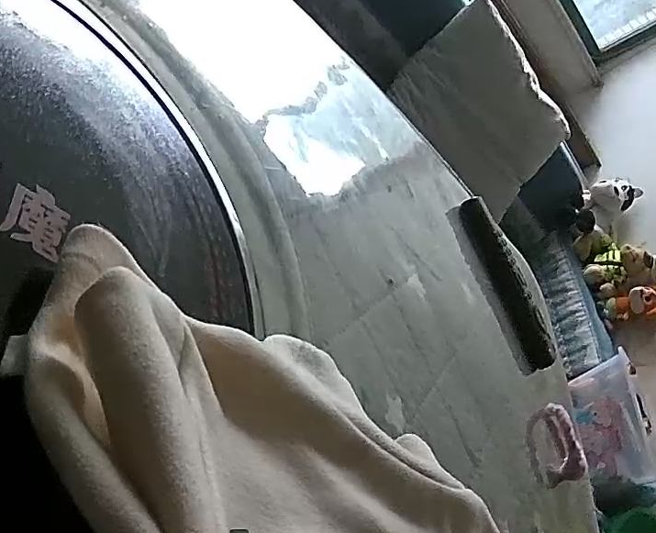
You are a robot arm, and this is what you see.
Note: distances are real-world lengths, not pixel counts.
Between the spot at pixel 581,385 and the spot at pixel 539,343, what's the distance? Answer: roughly 59.5 in
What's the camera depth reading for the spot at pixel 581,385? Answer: roughly 77.1 in
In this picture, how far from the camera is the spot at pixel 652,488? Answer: roughly 66.7 in
